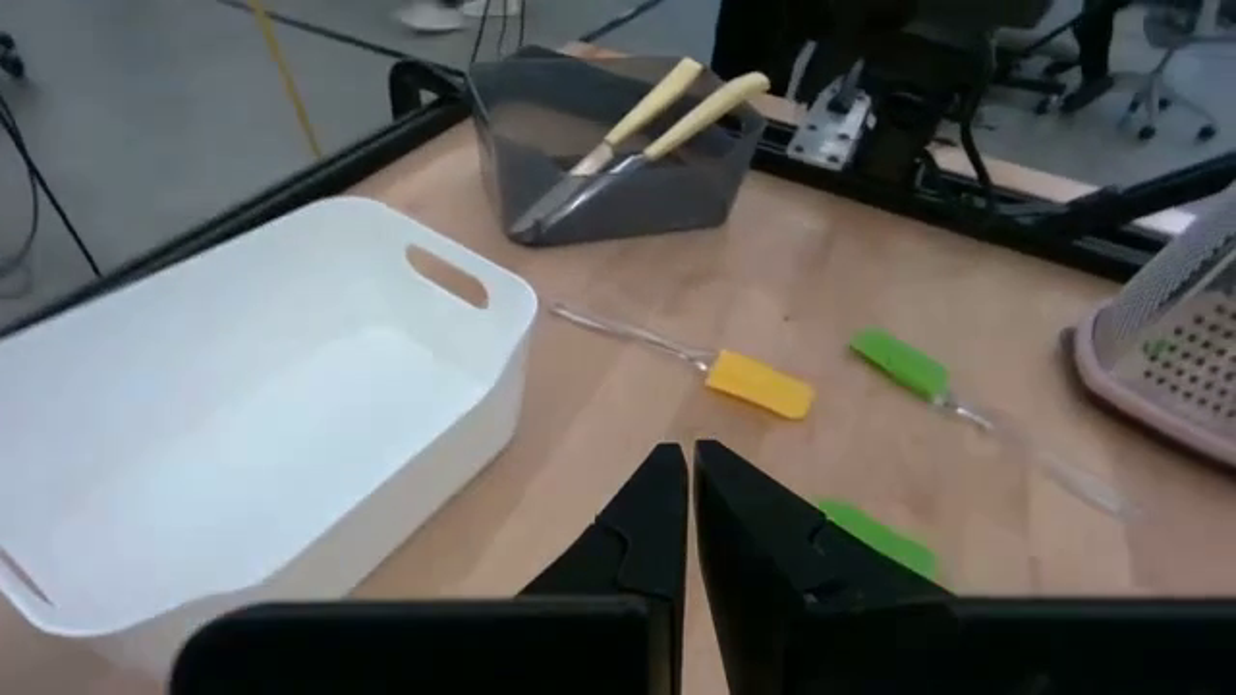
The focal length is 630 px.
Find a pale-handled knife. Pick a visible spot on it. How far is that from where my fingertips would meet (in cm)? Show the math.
Where the fingertips would meet: at (681, 462), depth ≈ 11.0 cm
Pale-handled knife: at (576, 190), depth ≈ 42.7 cm
Forward = object depth - fingertip depth = 42.7 - 11.0 = 31.7 cm
Right of the fingertips ≈ -4.2 cm
Down from the fingertips ≈ -13.1 cm
Straight-line distance = √(forward² + right² + down²) = √(31.7² + (-4.2)² + (-13.1)²) = 34.6 cm
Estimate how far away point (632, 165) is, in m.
0.443
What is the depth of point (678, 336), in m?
0.395
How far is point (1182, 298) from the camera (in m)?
0.341
